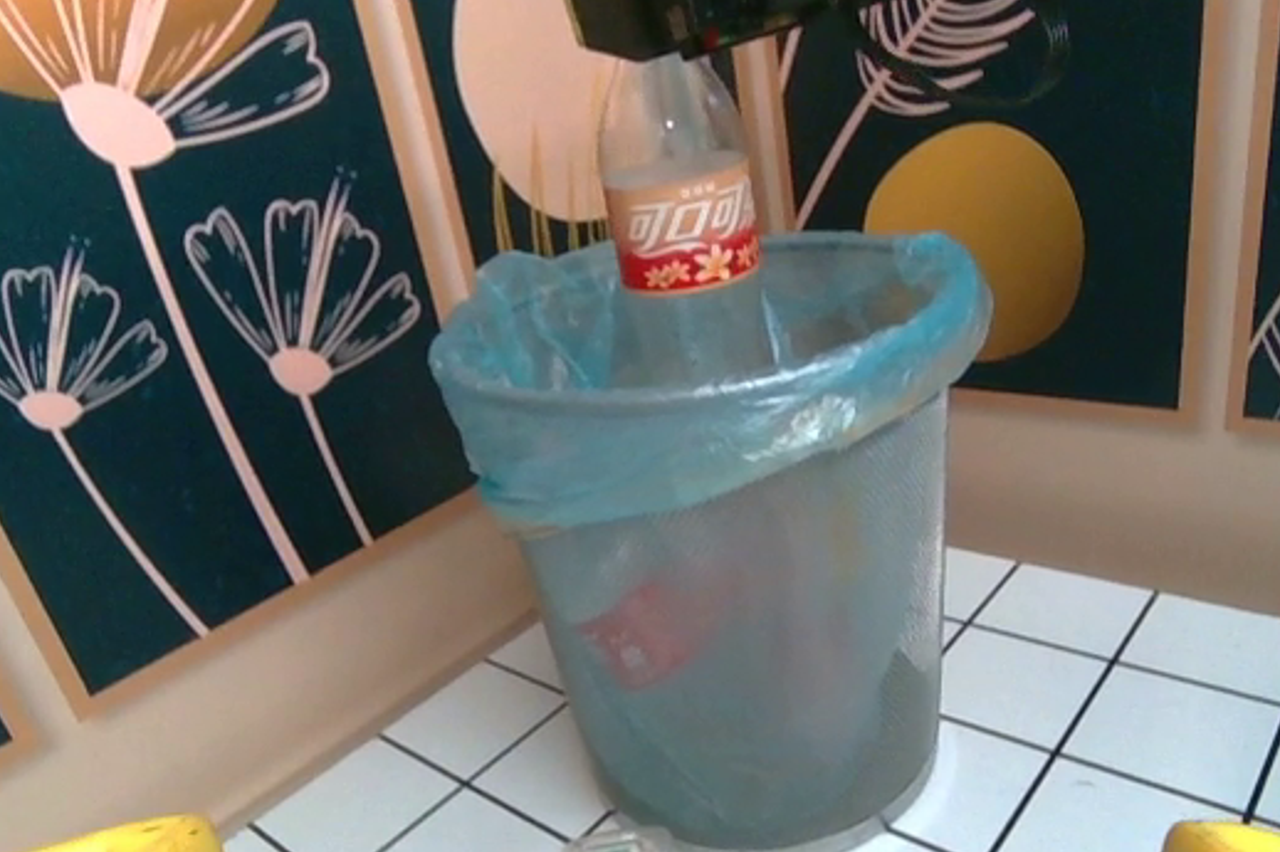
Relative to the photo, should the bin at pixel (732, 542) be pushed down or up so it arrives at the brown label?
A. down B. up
B
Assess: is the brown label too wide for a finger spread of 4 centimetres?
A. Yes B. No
A
